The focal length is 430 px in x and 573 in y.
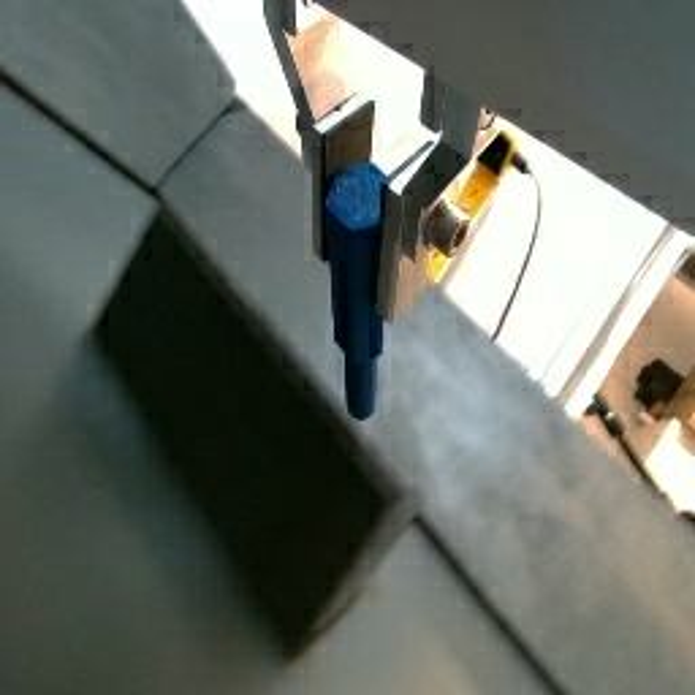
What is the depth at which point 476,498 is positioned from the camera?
1.167 ft

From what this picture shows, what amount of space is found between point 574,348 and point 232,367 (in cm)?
47.6

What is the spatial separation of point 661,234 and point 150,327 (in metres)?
0.587

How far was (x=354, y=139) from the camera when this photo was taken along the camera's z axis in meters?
0.132

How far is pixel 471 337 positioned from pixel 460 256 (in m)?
0.138

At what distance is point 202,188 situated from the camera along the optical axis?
1.646 feet

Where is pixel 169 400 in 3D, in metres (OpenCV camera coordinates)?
(-0.059, 0.013, 0.147)

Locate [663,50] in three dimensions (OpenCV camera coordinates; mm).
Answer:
(42, -29, 55)

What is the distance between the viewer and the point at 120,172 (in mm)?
439

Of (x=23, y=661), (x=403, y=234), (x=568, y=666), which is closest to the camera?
(x=23, y=661)

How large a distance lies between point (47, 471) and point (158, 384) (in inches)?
1.94

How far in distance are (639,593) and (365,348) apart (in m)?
0.330

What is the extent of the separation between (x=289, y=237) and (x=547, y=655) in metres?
0.379

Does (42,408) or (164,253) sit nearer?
(42,408)

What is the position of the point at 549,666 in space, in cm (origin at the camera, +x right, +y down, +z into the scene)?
(14.8, 16.7, 29.6)

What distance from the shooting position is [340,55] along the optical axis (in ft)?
0.408

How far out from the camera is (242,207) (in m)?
0.496

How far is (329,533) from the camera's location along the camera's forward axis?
0.398 feet

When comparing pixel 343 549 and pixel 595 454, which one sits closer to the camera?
pixel 343 549

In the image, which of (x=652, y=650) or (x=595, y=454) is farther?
(x=595, y=454)

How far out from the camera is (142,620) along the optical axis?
93mm

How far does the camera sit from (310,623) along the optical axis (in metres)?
0.120

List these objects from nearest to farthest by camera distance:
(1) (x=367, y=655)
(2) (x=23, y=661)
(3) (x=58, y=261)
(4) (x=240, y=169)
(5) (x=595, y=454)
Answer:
(2) (x=23, y=661)
(1) (x=367, y=655)
(3) (x=58, y=261)
(5) (x=595, y=454)
(4) (x=240, y=169)
